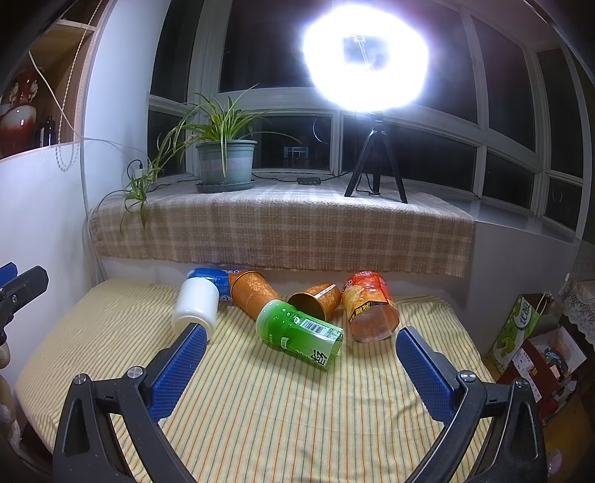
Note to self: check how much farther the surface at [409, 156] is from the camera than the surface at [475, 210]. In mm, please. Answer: The distance from the camera to the surface at [409, 156] exceeds that to the surface at [475, 210] by 544 mm.
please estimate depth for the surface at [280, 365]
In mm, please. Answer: From the lens, the surface at [280, 365] is about 294 mm away.
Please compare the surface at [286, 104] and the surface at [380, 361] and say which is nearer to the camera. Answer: Looking at the surface at [286, 104] and the surface at [380, 361], what sits nearer the lens is the surface at [380, 361].
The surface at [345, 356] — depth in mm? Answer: In camera coordinates, the surface at [345, 356] has a depth of 309 mm.
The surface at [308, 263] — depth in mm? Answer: The camera sees the surface at [308, 263] at a depth of 431 mm.
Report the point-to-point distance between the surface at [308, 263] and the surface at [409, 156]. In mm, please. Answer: A string stretched from the surface at [308, 263] to the surface at [409, 156] would measure 1004 mm.
